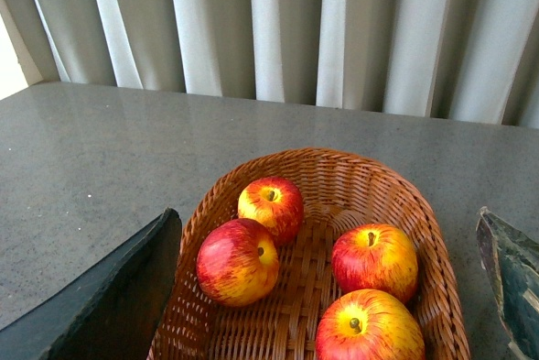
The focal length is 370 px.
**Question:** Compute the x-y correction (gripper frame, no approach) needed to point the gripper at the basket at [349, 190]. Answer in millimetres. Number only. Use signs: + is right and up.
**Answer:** [+61, -201]

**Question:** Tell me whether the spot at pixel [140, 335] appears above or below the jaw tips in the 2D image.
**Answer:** below

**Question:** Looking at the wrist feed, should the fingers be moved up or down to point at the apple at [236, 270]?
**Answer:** down

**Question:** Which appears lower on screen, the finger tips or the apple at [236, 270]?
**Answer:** the apple at [236, 270]

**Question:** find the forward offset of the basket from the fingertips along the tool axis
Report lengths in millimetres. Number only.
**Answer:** 279

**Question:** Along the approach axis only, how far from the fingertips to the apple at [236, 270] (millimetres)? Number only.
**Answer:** 123

